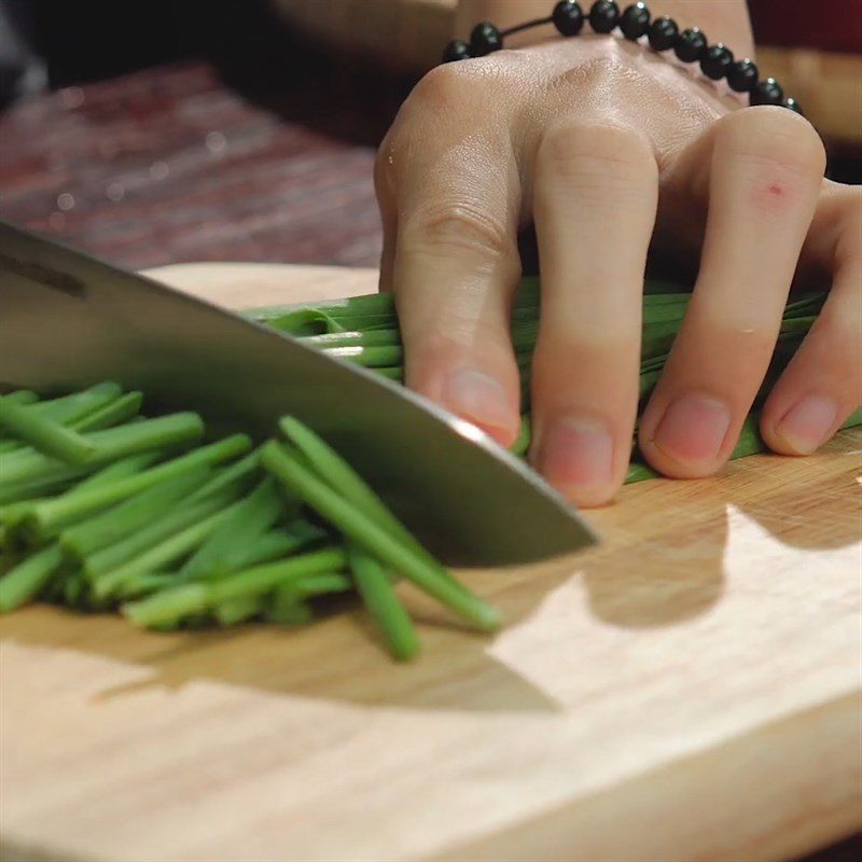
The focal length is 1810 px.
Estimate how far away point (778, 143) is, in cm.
31.7
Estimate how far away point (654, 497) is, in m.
0.304
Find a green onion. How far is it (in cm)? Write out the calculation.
Location: (375, 538)
Edges: (261, 449), (496, 628)
Span in the image = sqrt((496 - 261)^2 + (628 - 449)^2) = 295 px
Physical span ≈ 4.4 cm
Depth = focal length * physical span / span in the image = 1810 * 4.4 / 295 = 27.0 cm
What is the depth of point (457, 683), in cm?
26.4
